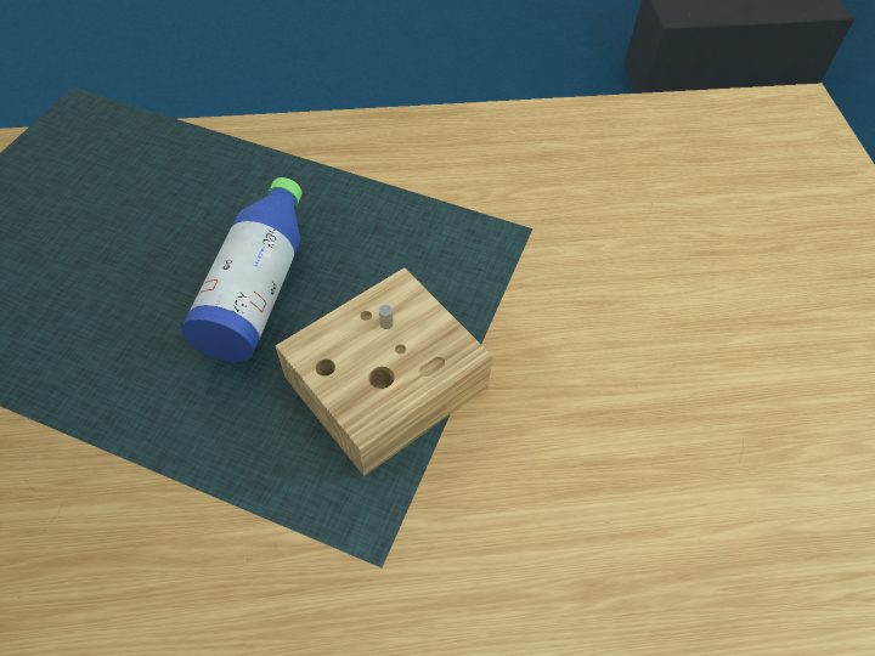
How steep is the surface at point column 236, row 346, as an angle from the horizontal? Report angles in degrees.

90

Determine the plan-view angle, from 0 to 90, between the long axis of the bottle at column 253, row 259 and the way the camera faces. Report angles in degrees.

10

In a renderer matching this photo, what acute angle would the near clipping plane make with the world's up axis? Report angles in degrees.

56

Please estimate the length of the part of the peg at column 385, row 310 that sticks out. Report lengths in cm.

2

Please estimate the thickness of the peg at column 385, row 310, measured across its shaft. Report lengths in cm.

1

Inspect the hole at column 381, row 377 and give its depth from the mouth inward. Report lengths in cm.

3

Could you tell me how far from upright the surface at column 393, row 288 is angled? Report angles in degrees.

90

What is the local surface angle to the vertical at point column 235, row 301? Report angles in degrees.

66

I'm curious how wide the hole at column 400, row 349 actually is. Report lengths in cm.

1

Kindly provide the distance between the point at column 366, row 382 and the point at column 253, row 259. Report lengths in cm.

16

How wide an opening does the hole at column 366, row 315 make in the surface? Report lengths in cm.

1

